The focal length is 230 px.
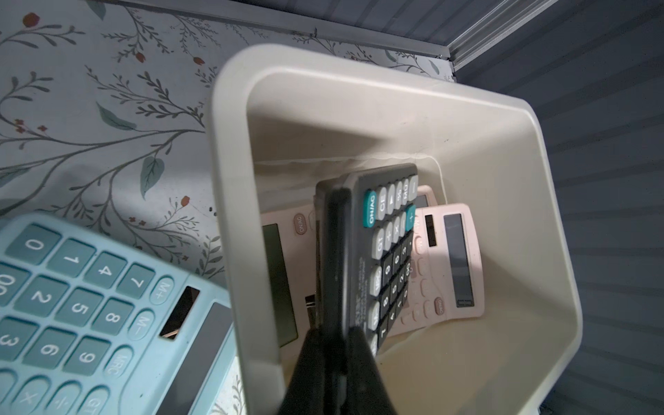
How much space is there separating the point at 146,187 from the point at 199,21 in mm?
156

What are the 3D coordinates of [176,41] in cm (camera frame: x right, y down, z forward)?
(-13.9, -14.0, 20.9)

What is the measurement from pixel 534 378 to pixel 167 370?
0.853 ft

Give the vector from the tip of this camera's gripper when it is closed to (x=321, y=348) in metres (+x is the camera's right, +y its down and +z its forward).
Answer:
(-0.004, -0.005, -0.015)

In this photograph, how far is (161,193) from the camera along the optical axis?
18.9 centimetres

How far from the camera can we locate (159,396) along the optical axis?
152 mm

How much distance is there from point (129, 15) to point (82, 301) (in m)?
0.211

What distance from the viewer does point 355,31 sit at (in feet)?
1.108

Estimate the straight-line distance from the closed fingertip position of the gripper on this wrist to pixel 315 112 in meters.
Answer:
0.109

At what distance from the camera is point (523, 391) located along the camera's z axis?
0.163 m

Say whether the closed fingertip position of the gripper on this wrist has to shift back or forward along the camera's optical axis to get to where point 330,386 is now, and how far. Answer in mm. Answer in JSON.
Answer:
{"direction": "back", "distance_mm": 20}

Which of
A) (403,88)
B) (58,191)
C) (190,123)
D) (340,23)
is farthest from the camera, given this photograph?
(340,23)

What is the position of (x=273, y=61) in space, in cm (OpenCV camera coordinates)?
(-2.3, -5.4, 9.2)

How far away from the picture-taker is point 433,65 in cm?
39.9

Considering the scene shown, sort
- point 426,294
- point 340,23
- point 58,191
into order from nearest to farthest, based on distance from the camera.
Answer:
point 58,191, point 426,294, point 340,23

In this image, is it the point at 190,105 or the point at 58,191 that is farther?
the point at 190,105

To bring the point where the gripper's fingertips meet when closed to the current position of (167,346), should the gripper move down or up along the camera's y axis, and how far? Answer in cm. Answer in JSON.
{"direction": "down", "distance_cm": 3.8}

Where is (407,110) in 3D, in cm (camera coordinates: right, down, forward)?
(5.2, -6.2, 15.9)

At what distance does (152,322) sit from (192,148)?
0.426 feet

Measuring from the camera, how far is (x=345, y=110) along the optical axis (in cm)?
13.9

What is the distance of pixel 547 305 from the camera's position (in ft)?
0.731

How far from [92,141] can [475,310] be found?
1.211 ft

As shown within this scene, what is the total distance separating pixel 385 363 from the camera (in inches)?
8.19

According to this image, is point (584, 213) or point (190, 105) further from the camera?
point (584, 213)

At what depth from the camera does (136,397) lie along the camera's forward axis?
147 mm

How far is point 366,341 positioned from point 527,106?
255 millimetres

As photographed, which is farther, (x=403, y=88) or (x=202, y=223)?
(x=202, y=223)
